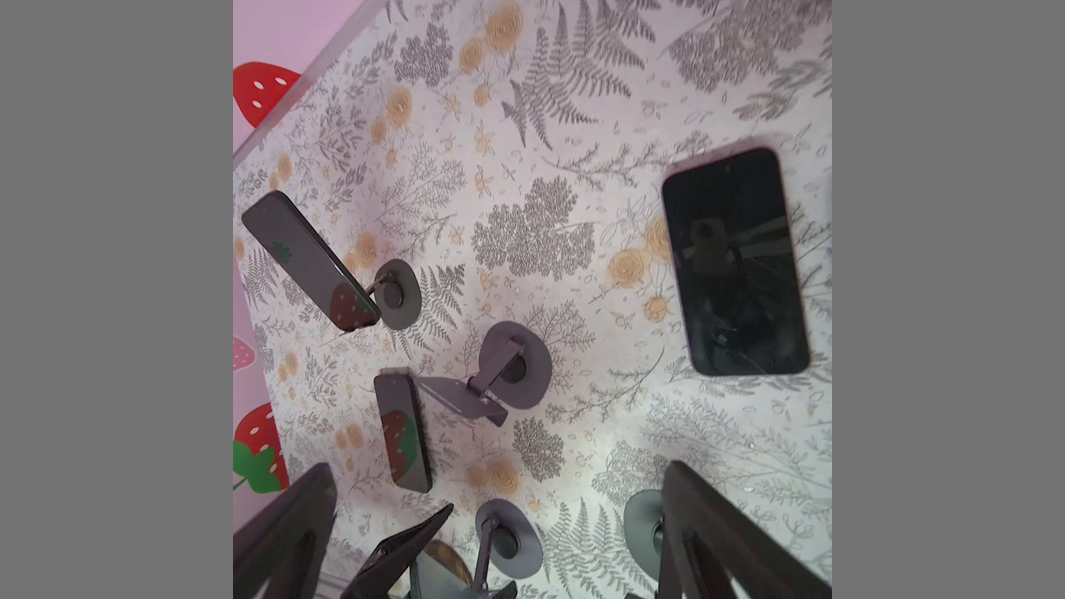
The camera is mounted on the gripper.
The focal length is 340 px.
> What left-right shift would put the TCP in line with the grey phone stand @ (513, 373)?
That's 13 millimeters to the right.
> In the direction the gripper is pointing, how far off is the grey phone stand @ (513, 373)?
213 millimeters in the pointing direction.
